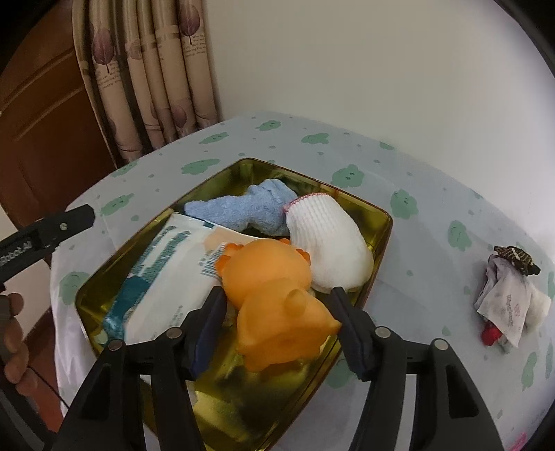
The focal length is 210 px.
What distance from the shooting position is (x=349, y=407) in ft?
0.351

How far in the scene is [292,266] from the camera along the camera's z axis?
0.103 metres

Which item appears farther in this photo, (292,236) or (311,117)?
(311,117)

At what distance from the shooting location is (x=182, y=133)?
0.636 m

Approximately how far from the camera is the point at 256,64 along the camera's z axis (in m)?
0.433

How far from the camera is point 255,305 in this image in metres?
0.085

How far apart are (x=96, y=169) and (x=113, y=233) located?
1.608ft

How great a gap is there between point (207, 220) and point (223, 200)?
0.079 ft

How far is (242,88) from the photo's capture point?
20.46 inches

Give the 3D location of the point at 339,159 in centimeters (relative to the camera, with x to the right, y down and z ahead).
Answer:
(10.1, -11.9, 31.2)

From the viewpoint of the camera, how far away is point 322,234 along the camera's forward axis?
148 mm

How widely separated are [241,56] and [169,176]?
43.6cm

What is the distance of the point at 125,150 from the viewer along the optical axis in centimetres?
52.5

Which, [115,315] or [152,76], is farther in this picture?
[152,76]

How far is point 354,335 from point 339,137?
1.248ft

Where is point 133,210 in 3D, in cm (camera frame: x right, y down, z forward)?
(-20.1, -3.5, 25.4)

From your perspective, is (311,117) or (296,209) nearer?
(296,209)

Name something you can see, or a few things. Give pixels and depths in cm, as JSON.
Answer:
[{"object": "orange rubber toy", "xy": [274, 298], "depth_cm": 8.5}, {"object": "gold tin", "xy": [385, 222], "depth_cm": 16.6}]
